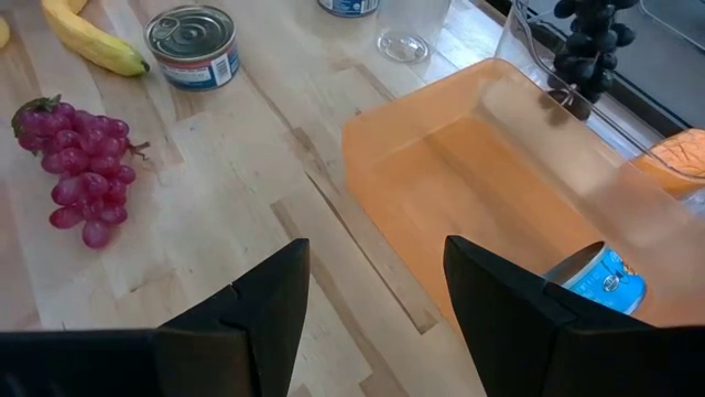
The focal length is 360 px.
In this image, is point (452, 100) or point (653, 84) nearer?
point (452, 100)

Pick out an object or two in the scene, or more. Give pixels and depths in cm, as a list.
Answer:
- dark grapes (583, 41): 30.8 cm
- orange bin (474, 189): 33.7 cm

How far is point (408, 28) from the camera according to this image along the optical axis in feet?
1.476

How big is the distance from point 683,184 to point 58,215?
1.654 feet

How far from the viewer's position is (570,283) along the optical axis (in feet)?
0.684

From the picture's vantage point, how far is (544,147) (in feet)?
1.100

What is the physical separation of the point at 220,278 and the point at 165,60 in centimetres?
21.7

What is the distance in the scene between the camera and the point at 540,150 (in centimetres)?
34.1

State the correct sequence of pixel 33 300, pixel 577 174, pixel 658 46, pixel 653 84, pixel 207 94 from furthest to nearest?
pixel 658 46 > pixel 653 84 > pixel 207 94 > pixel 577 174 > pixel 33 300

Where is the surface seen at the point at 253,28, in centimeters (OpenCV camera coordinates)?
(-11.6, -20.0, 42.9)

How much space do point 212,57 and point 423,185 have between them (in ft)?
0.777

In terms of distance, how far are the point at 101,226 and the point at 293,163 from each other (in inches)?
6.29

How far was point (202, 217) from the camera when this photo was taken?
299mm

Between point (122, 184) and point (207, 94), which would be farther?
point (207, 94)

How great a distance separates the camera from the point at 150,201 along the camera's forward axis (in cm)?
30.3

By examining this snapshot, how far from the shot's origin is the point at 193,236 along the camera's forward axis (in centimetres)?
29.0

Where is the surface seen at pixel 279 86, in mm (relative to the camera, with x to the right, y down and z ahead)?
(-76, -116, 382)

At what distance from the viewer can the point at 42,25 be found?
1.315ft
